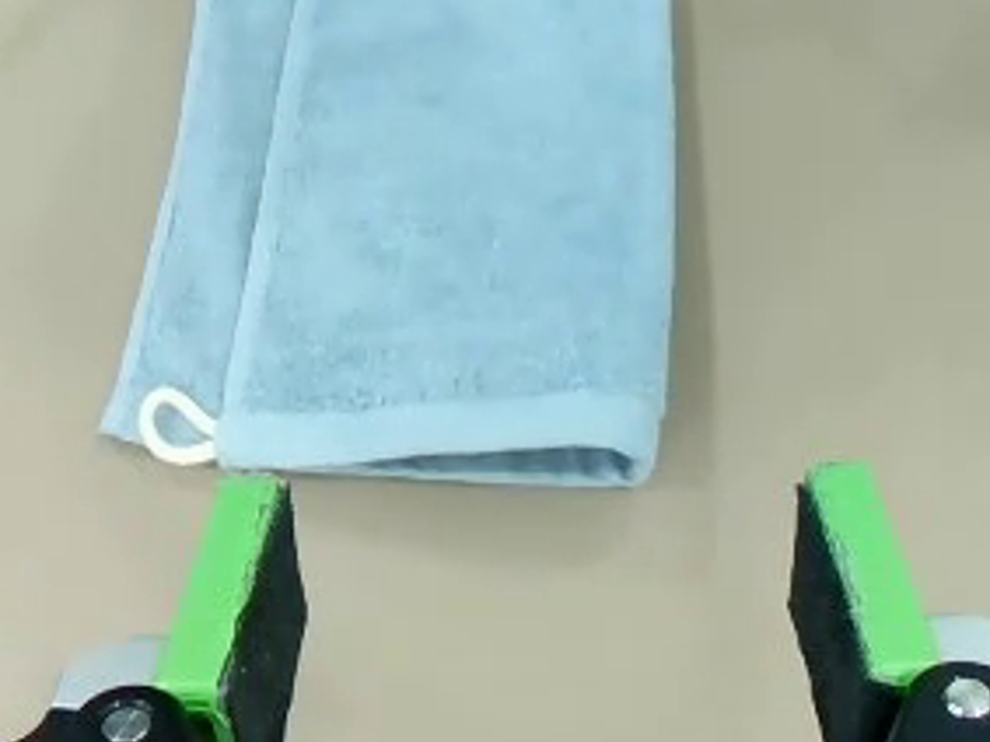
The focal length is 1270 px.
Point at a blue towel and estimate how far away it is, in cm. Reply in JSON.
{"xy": [414, 246], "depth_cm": 43.8}
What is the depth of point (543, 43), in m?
0.480
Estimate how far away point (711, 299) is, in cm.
42.5
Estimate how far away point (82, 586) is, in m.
0.379
